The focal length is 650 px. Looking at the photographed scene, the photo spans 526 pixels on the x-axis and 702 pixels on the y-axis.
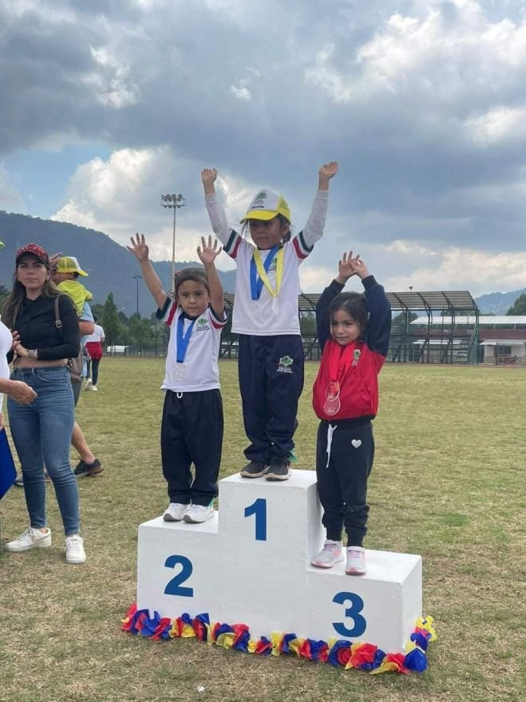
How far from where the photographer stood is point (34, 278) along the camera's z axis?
423 cm

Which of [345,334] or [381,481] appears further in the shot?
[381,481]

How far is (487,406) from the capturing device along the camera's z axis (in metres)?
14.1

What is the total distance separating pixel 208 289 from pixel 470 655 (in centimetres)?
231

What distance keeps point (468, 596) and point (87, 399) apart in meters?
11.1

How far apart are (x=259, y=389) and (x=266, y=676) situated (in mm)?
1428

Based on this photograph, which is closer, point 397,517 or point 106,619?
point 106,619

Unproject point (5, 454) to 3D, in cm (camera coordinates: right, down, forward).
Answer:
(-166, 67, 418)

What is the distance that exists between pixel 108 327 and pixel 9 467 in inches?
2224

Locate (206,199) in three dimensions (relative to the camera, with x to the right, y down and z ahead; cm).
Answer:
(-33, -88, 376)

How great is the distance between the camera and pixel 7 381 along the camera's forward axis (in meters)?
3.86

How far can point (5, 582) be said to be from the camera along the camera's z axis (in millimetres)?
3867

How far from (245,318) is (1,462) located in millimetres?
1904

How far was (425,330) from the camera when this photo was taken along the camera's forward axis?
172 ft

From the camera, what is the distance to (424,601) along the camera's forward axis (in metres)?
3.65

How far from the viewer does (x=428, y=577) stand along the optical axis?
4020 millimetres

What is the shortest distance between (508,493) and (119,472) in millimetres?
3936

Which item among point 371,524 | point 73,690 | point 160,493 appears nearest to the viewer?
point 73,690

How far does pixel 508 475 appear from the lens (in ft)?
22.4

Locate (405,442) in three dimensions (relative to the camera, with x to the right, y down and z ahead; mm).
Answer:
(2003, 1287, 9070)

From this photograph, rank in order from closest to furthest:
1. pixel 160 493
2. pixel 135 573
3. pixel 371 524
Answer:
pixel 135 573, pixel 371 524, pixel 160 493

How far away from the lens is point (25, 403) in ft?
13.0
